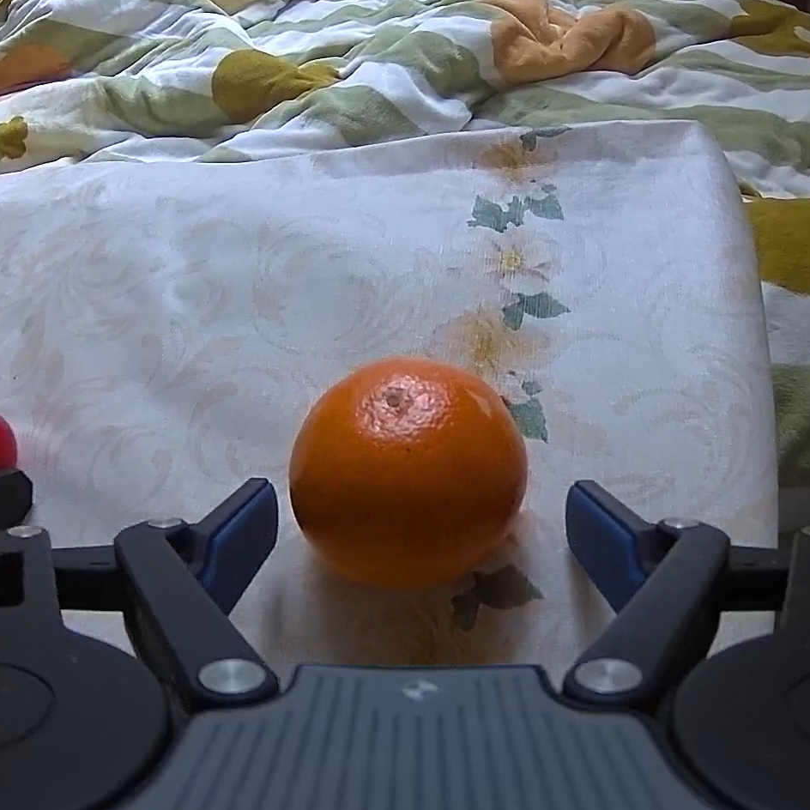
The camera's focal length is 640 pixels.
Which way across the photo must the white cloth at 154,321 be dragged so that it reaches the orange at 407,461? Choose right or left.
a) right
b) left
a
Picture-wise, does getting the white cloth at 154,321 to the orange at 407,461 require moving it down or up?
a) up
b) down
b
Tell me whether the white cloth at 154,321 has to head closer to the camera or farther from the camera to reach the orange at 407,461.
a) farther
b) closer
b
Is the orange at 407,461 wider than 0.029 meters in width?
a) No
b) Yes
b
